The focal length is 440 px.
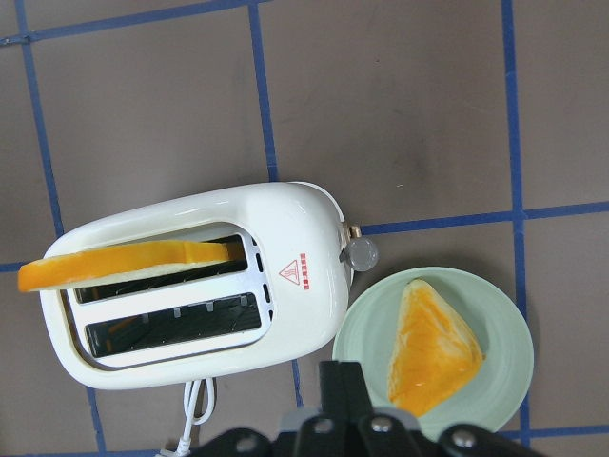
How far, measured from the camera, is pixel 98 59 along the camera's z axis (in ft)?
1.487

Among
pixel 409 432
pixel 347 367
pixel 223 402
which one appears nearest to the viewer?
pixel 409 432

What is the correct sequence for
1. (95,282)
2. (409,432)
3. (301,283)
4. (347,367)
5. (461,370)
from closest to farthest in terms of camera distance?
(409,432)
(347,367)
(95,282)
(301,283)
(461,370)

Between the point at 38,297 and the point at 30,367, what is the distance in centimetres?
8.8

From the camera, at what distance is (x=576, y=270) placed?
0.446m

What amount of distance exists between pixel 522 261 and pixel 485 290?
52mm

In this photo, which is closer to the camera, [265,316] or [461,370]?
[265,316]

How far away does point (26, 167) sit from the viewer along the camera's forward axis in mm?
477

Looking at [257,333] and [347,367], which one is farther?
[257,333]

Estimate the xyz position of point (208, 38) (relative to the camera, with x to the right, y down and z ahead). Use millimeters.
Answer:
(-102, -188, 441)

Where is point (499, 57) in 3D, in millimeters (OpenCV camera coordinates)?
(181, -161, 421)

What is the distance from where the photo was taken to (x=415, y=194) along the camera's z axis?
44.8 cm

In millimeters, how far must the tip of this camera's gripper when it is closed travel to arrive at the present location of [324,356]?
331

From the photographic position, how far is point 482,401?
46.3 centimetres

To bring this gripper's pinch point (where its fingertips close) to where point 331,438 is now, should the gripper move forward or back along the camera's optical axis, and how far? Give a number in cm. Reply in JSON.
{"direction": "back", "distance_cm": 5.2}

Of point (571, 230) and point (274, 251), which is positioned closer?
point (274, 251)

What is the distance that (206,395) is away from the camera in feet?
1.637

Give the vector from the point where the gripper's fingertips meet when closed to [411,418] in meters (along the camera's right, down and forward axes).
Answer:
(0.018, -0.004, -0.032)

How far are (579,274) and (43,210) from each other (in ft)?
1.881

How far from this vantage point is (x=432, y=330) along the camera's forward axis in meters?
0.422

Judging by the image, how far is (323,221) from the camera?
0.301 metres

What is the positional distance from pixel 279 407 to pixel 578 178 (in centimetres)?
39.6

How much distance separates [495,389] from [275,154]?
1.101ft

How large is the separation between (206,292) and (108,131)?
0.254m

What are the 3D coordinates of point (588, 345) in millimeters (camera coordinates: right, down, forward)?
(290, 125, 456)

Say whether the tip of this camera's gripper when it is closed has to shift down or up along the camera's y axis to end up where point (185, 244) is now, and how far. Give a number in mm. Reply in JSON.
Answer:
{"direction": "up", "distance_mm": 49}

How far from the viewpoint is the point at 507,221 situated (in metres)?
0.444
